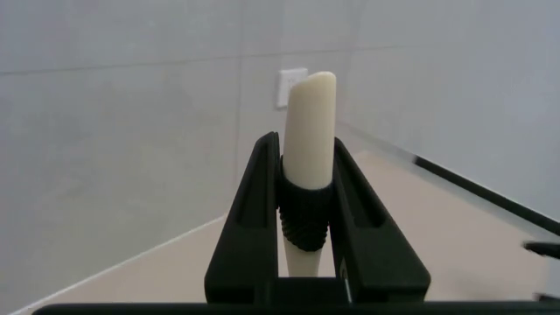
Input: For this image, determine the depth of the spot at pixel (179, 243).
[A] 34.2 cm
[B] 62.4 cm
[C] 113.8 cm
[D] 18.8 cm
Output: B
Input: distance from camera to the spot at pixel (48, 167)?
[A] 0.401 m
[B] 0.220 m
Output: A
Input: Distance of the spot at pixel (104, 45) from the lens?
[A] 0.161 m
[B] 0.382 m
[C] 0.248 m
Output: B
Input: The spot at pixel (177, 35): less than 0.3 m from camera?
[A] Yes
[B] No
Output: B
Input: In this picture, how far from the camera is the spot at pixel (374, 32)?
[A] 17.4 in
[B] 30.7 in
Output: B
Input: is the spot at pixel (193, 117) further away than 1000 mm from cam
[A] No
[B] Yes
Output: A
